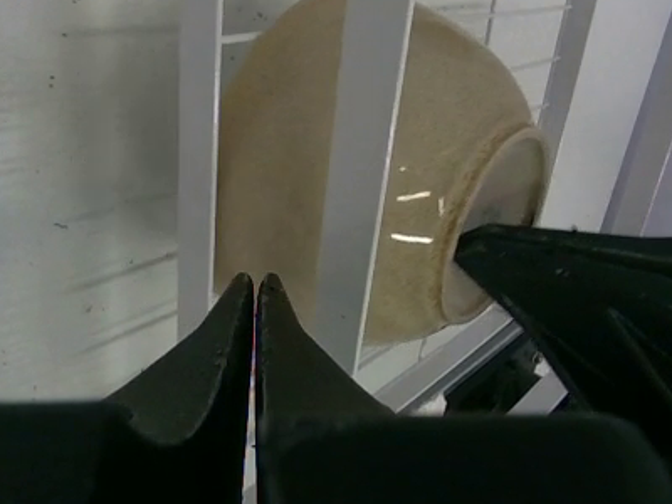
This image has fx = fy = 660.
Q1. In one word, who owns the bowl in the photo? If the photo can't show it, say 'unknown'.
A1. Unknown

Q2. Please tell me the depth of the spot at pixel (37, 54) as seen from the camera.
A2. Approximately 6.8 in.

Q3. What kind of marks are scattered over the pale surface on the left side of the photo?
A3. Small dark specks

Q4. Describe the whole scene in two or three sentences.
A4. A beige bowl rests tilted on its side in a pale rack, with its round base facing right. Pale bars cross in front of it, and a light surface with shadows lies to the left. Dark gripper parts reach in from the bottom and right edges of the view.

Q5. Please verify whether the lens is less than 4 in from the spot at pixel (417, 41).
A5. No.

